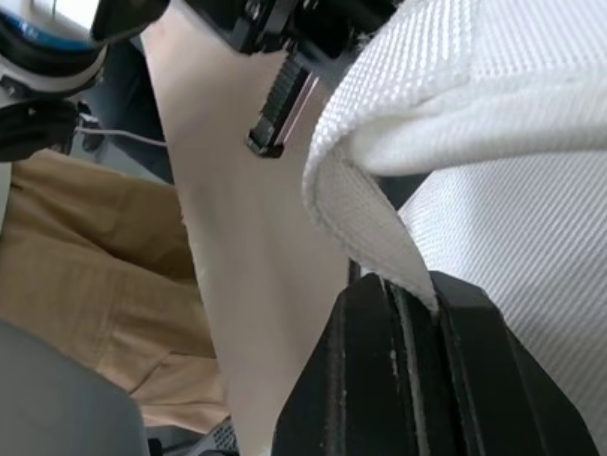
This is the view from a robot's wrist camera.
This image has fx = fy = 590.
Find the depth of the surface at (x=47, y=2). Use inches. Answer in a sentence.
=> The camera sees the surface at (x=47, y=2) at a depth of 5.5 in.
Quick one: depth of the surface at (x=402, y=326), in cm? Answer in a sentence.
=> In camera coordinates, the surface at (x=402, y=326) has a depth of 7.0 cm.
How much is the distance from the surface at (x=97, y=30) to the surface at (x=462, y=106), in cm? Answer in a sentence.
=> The surface at (x=97, y=30) and the surface at (x=462, y=106) are 11.2 cm apart.
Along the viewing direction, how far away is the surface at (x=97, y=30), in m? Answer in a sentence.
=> Measured from the camera, the surface at (x=97, y=30) is 0.144 m away.
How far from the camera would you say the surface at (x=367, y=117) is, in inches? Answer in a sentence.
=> Along the camera's viewing axis, the surface at (x=367, y=117) is 2.5 in out.
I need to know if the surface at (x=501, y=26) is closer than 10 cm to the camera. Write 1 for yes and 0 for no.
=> 1
